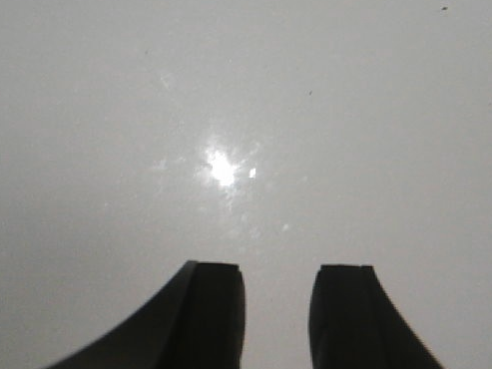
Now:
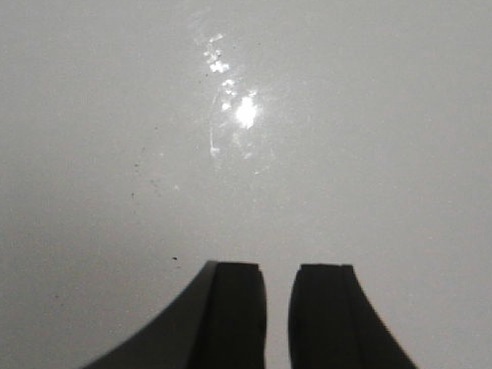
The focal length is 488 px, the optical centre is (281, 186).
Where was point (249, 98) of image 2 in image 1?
out of view
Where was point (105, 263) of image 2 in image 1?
out of view
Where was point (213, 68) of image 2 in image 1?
hidden
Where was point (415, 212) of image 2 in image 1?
out of view
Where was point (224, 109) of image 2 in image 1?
out of view
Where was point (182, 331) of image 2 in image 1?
on the gripper
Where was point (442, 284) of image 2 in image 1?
out of view
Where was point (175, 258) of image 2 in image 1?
out of view
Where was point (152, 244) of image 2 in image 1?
out of view
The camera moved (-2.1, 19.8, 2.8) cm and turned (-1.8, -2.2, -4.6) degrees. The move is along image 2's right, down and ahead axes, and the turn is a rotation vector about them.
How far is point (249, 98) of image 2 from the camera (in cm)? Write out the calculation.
In image 1: out of view, so can't triangulate
Estimated depth ≈ 33.9 cm
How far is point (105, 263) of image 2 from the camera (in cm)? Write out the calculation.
In image 1: out of view, so can't triangulate
Estimated depth ≈ 30.3 cm
